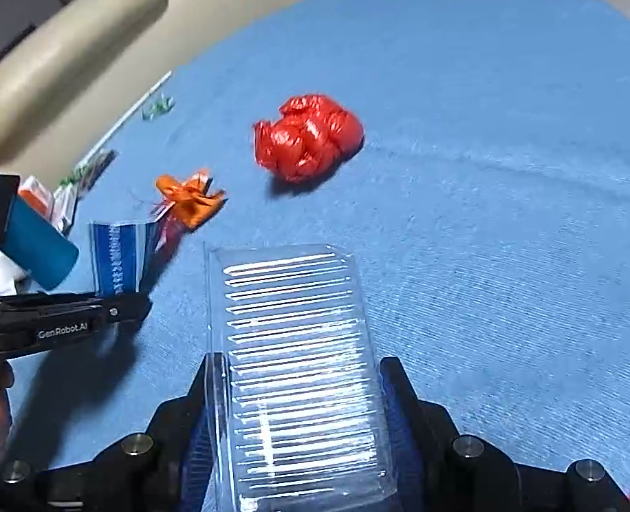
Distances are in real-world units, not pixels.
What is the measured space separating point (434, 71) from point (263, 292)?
0.297m

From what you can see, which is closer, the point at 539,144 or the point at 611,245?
the point at 611,245

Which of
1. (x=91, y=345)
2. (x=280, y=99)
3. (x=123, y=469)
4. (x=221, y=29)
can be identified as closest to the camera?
(x=123, y=469)

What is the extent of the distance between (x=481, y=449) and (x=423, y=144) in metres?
0.246

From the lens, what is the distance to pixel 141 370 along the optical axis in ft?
0.878

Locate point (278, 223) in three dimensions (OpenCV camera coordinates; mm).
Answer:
(-26, -23, 301)

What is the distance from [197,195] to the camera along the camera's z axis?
34.9 cm

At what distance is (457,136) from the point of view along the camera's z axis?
0.276 meters

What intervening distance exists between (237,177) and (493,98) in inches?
8.90

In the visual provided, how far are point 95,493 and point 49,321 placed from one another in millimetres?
179

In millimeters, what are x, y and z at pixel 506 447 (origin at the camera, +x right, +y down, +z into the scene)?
(79, 79, 149)

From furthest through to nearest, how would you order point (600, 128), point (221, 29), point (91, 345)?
point (221, 29)
point (91, 345)
point (600, 128)

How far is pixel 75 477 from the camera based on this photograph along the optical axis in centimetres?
6.8

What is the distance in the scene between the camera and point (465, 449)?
7.6 centimetres

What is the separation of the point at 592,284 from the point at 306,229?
7.12 inches

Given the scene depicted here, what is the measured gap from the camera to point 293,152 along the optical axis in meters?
0.283

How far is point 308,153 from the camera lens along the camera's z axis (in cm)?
29.1

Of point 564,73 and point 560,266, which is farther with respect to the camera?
point 564,73

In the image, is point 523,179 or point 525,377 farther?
point 523,179

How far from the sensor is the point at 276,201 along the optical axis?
0.318m

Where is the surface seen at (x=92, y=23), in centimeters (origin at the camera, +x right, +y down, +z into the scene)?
(-42.7, -45.2, 64.6)

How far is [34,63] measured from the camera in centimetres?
61.0

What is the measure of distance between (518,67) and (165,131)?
44.5 centimetres
